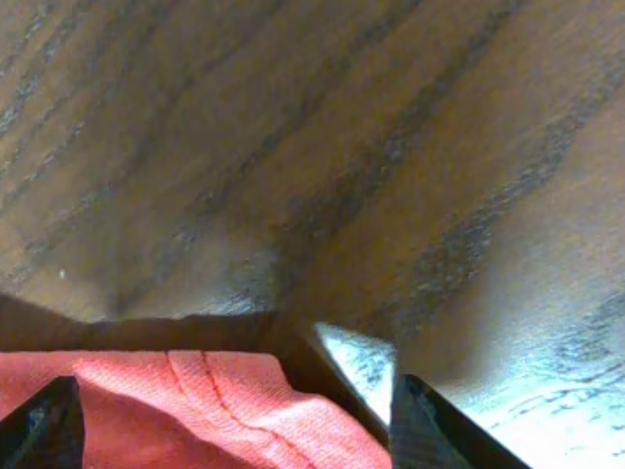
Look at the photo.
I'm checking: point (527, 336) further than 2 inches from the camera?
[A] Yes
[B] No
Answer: [A] Yes
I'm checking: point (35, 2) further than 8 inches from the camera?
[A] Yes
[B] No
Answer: [B] No
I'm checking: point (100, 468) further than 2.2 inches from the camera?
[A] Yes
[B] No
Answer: [A] Yes
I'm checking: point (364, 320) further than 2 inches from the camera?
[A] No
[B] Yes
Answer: [B] Yes
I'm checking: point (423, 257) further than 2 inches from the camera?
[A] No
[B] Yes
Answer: [B] Yes
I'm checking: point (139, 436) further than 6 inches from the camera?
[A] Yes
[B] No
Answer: [B] No
